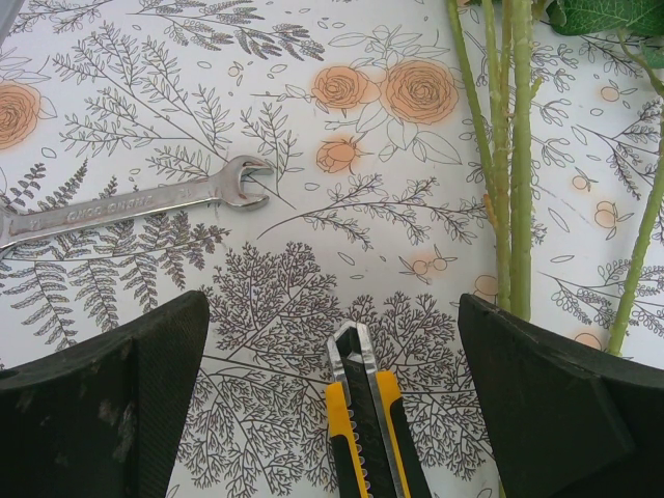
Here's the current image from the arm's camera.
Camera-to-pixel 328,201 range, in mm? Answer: 193
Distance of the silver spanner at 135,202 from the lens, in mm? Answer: 194
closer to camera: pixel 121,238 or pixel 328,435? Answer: pixel 328,435
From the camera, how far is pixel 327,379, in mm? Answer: 170
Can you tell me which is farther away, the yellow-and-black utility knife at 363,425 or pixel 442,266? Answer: pixel 442,266
